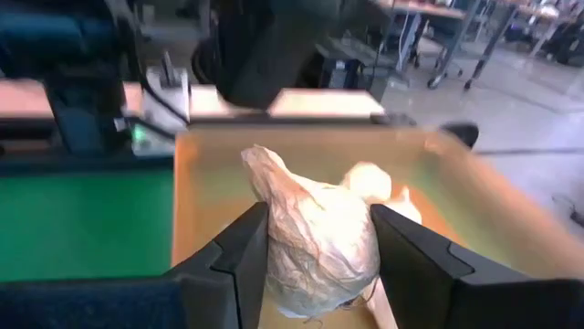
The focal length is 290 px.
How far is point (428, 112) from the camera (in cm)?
273.9
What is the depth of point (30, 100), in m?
0.31
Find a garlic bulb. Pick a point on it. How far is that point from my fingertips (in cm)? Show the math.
Where the fingertips would meet: at (322, 216), depth: about 10.9 cm
Garlic bulb: at (323, 251), depth: about 8.4 cm
Ahead = object depth - fingertip depth = 8.4 - 10.9 = -2.5 cm
Right of the fingertips: about -0.2 cm
Down from the fingertips: about 0.6 cm
Total distance = sqrt(ahead^2 + right^2 + down^2) = sqrt((-2.5)^2 + (-0.2)^2 + 0.6^2) = 2.6 cm
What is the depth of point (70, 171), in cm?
25.1
